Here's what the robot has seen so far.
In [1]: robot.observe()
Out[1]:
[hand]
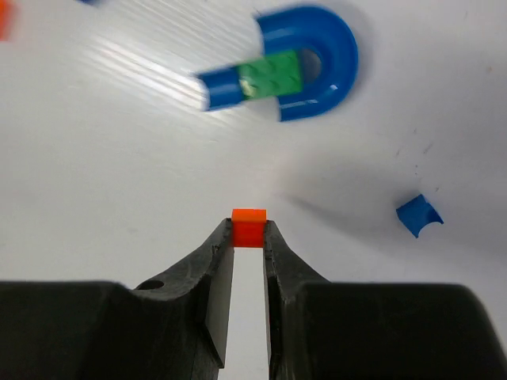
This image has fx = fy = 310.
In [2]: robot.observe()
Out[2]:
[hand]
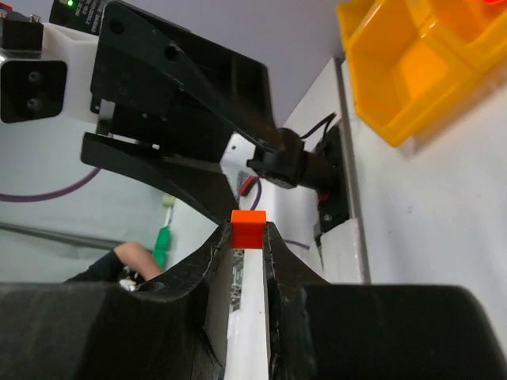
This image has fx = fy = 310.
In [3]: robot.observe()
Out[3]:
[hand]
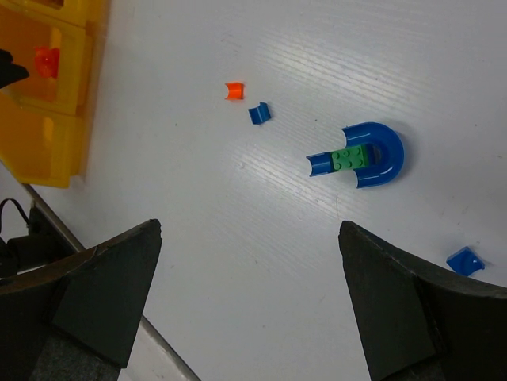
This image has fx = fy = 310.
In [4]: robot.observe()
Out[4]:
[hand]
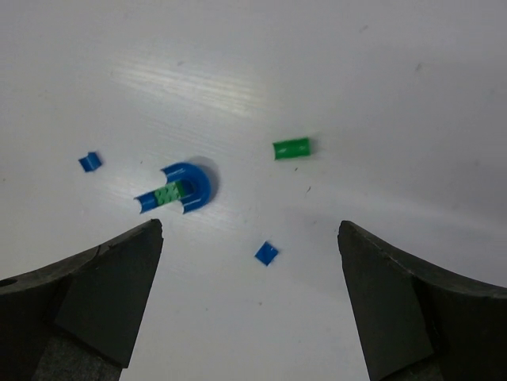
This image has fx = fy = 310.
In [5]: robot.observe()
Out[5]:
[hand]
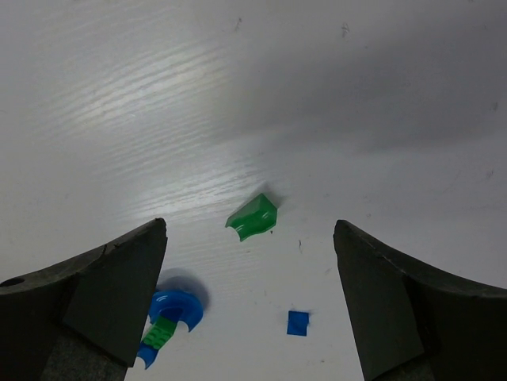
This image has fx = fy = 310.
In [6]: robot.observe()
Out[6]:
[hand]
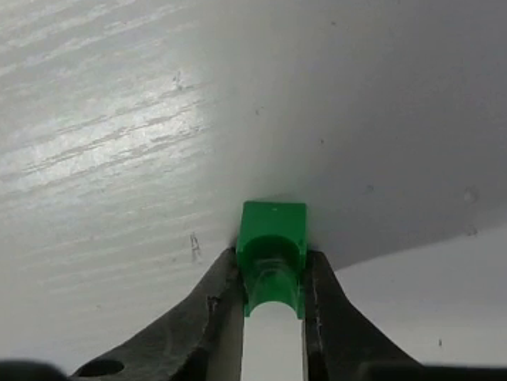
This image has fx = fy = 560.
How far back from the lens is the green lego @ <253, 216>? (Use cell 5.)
19 cm
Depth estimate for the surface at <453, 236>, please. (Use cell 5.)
20 cm
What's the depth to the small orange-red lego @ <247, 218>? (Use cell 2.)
14 cm
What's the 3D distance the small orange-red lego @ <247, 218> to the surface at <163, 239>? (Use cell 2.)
241 cm
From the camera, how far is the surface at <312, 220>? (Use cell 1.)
18 cm
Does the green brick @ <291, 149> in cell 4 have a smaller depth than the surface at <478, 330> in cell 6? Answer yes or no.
no
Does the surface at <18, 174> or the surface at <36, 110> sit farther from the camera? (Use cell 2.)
the surface at <18, 174>
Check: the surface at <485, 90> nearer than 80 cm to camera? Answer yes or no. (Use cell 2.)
yes
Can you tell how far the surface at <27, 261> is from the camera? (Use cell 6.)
16 cm
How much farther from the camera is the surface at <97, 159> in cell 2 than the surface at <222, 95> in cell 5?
3 cm
